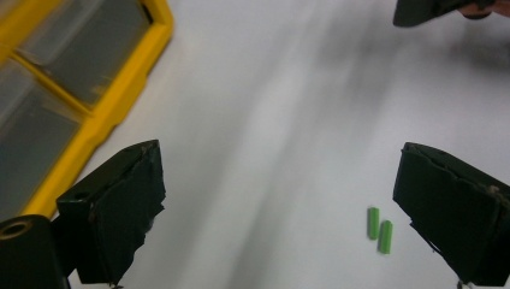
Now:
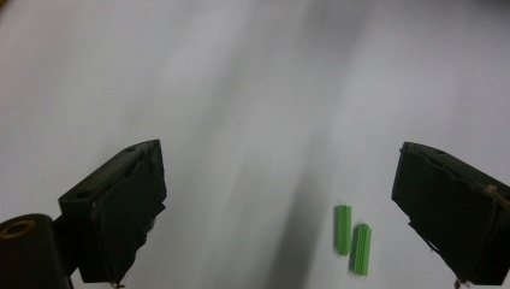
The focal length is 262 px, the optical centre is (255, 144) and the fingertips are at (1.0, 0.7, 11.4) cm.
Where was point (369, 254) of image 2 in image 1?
[391, 240]
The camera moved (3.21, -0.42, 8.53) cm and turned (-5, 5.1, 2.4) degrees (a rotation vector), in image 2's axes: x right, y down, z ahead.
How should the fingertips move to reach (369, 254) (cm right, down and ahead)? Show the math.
Match in image 1: (391, 240)
Lens distortion: small
Without the rotation = (391, 240) rotated by (5, -5.1, -2.4) degrees = (363, 207)
Parallax in y = 207 - 254 = -47 px
Pixels from centre = 207 - 144 = 63 px
Depth = (focal length * move down - pixels from centre * move ahead) / parallax = (262 * (-0.42) - 63 * 8.53) / (-47) = (-110.04 - 537.39) / (-47) = -647.43 / (-47) = 13.8 cm
Right of the camera = (x - centre x) * depth / focal length = (369 - 255) * 13.8 / 262 = 6.0 cm
Down from the camera = (y - centre y) * depth / focal length = (254 - 144) * 13.8 / 262 = 5.8 cm
From the fingertips = (right, down, depth) - fingertips = (6.0, 5.8, 13.8) - (1.0, 0.7, 11.4) = (5.0, 5.1, 2.4) cm
Between the fingers? no
